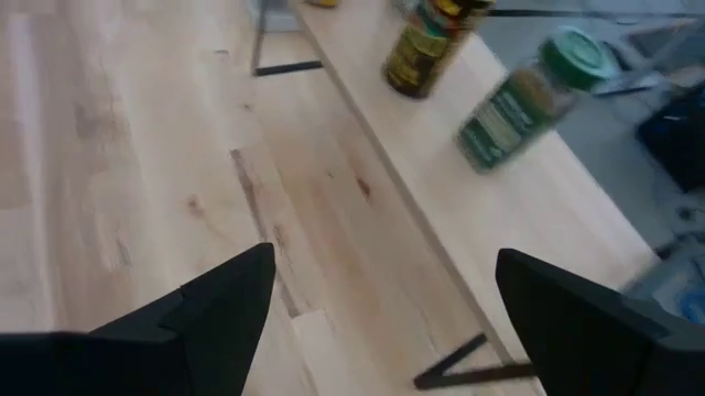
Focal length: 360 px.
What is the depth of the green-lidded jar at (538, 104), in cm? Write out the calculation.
Real size ≈ 4.5 cm
Opposite edges: (512, 72), (553, 123)
Apparent size = √((553 - 512)² + (123 - 72)²) = 65 px
Distance from the camera = focal length × real size / apparent size = 360 × 4.5 / 65 = 24.9 cm
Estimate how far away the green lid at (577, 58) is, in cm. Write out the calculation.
Real size ≈ 4.1 cm
Opposite edges: (552, 34), (601, 82)
Apparent size = √((601 - 552)² + (82 - 34)²) = 69 px
Distance from the camera = focal length × real size / apparent size = 360 × 4.1 / 69 = 21.4 cm
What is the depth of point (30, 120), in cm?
35.0
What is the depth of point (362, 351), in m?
0.344
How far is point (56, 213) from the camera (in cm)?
31.9
